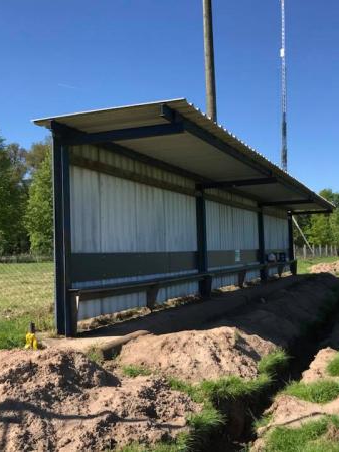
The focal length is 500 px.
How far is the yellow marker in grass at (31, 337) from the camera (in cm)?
622.7
